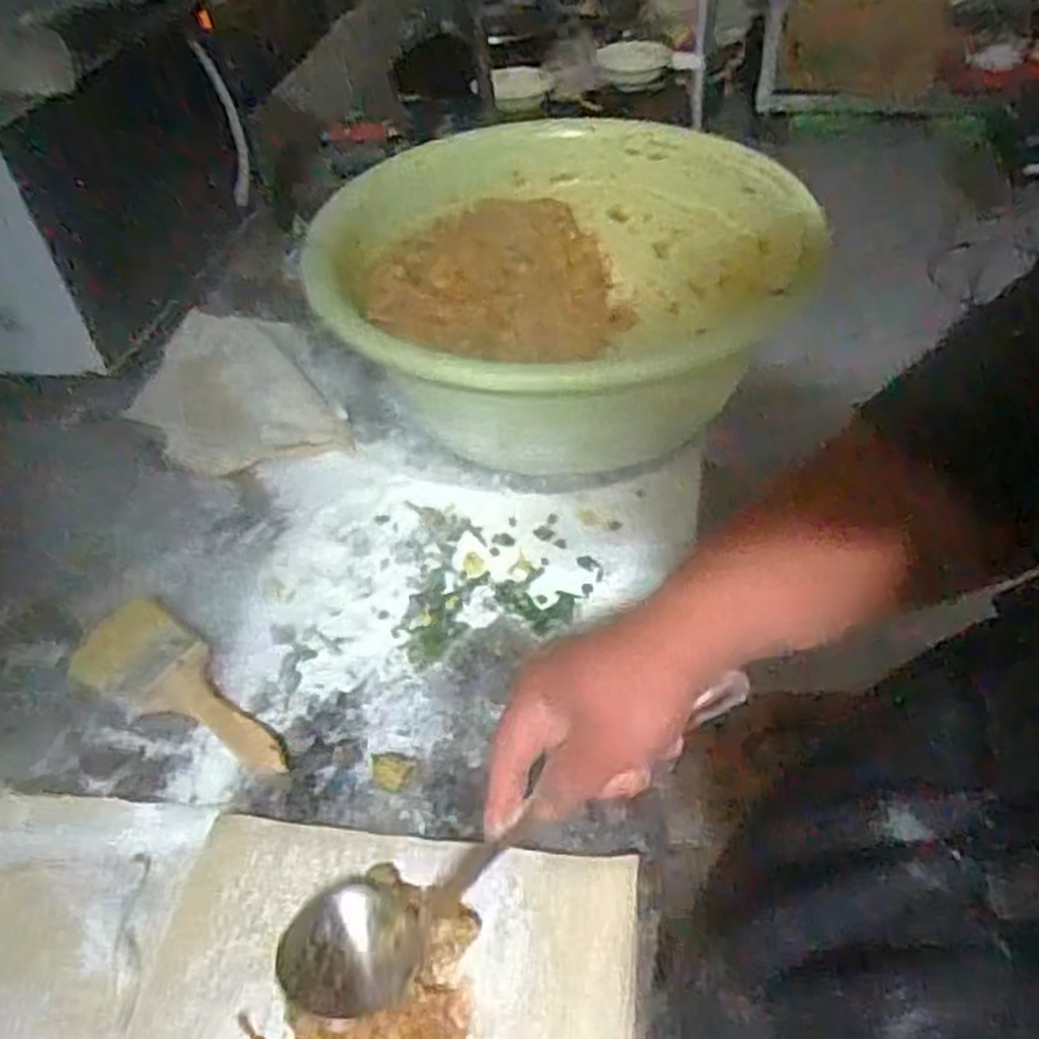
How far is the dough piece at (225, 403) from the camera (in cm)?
92.0
